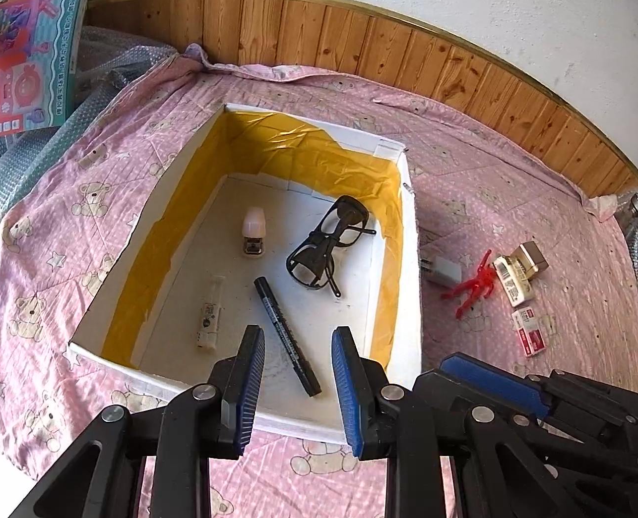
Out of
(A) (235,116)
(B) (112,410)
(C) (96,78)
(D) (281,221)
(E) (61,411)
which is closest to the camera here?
(B) (112,410)

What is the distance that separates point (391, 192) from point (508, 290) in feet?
0.74

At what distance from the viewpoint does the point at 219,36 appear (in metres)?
0.53

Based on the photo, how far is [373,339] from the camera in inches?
11.62

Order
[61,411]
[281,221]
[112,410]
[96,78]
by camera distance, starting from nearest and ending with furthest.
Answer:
[112,410] < [61,411] < [281,221] < [96,78]

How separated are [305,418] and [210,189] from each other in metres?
0.29

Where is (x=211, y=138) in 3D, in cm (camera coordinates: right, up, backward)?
(-12.0, 13.8, -31.2)

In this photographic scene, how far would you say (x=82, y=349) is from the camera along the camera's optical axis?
0.460 feet

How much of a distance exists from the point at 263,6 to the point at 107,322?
2.147ft

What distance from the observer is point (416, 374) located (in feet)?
0.59

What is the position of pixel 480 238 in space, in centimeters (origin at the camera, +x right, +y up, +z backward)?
(26.5, 3.3, -44.7)

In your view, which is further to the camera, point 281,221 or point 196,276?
point 281,221

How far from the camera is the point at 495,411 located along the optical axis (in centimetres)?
6.9

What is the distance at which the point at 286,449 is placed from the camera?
238 mm

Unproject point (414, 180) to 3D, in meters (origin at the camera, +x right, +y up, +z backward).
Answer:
(0.166, 0.134, -0.493)

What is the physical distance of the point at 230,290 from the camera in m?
0.32

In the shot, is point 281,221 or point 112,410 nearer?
point 112,410

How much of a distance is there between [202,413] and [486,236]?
0.51 meters

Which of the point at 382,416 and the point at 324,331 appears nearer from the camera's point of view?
the point at 382,416

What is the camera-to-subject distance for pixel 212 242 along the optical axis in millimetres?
342

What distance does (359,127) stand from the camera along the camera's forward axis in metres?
0.54

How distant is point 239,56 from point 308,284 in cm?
58.4

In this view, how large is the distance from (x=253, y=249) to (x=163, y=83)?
446 mm
